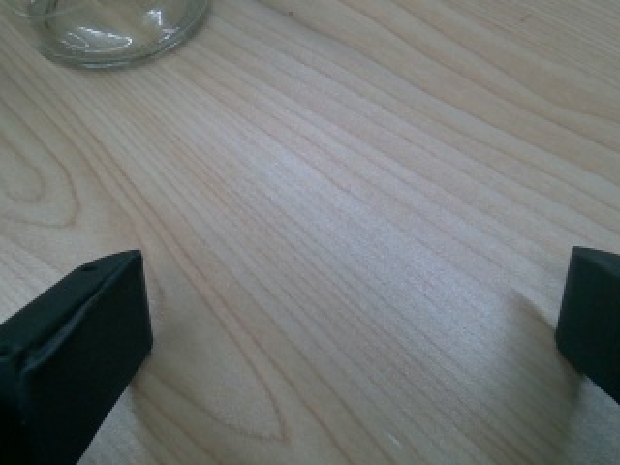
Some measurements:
**Camera-to-surface at (392,188) range? Spell it out.**
Four inches.

**Is the surface at (196,76) at less than 10 inches from the camera? Reply YES or NO.**
YES.

**What depth would a depth sensor at the camera report for the surface at (2,291)? Spell it out.**
Four inches.

**please estimate depth for the surface at (378,332)
Spell it out.**
Four inches.

**What's the z-distance of the surface at (43,146) from the camera? Spell it out.**
Five inches.

**From the surface at (378,332), how far is the surface at (43,146)? Spell it out.**
Four inches.

**What's the camera depth reading for the surface at (154,324)? Spell it out.**
Four inches.

